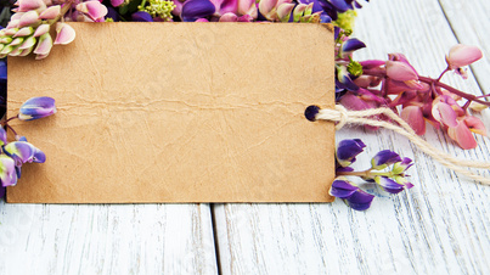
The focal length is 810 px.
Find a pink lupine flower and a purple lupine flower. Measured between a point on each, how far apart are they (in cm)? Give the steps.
Pink lupine flower: at (462, 56), depth ≈ 35.5 cm
Purple lupine flower: at (350, 194), depth ≈ 32.4 cm
Offset in the image plane ≈ 7.8 cm
Depth offset = 35.5 − 32.4 = 3.1 cm
Total distance = √(offset in the image plane² + depth offset²) = √(7.8² + 3.1²) = 8.4 cm
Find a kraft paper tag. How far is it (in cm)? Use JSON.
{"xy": [180, 113], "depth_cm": 32.9}
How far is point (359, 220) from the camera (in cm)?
32.6
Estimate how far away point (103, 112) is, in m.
0.33
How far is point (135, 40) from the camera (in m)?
0.33
